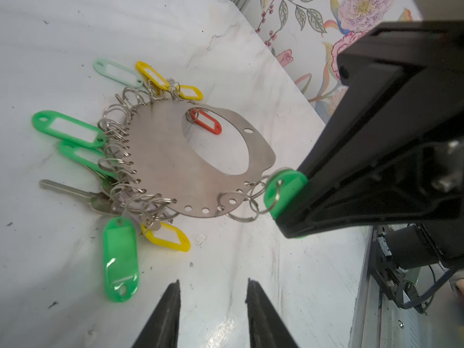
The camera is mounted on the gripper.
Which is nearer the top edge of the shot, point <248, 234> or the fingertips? Point <248, 234>
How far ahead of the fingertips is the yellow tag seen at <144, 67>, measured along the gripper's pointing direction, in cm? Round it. About 21 cm
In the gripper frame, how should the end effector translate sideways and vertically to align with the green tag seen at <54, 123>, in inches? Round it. 5 in left / 2 in up
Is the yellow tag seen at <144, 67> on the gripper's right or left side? Left
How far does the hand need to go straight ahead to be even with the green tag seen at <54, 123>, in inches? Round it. About 4 in
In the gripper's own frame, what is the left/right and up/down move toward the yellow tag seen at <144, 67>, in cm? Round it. 8 cm left / 8 cm up
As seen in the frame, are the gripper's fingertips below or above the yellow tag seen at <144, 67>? Below
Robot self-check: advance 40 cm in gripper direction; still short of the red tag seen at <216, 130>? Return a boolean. False
